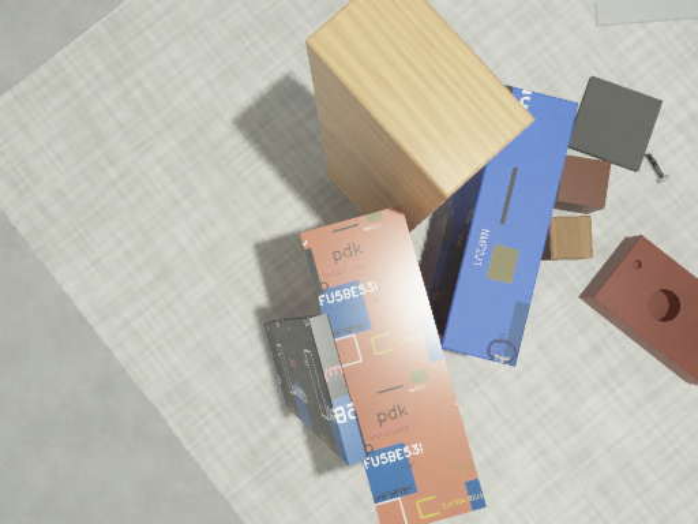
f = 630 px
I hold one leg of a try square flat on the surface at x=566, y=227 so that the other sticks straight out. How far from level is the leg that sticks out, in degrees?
~90 degrees
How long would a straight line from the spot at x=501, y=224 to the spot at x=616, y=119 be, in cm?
~17 cm
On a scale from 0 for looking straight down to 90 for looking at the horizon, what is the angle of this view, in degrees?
~2 degrees
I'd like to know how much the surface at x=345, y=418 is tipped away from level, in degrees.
~13 degrees
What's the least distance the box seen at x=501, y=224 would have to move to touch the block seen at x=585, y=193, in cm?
~2 cm
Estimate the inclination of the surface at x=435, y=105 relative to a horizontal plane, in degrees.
~0 degrees
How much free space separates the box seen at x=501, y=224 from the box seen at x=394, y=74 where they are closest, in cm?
~1 cm
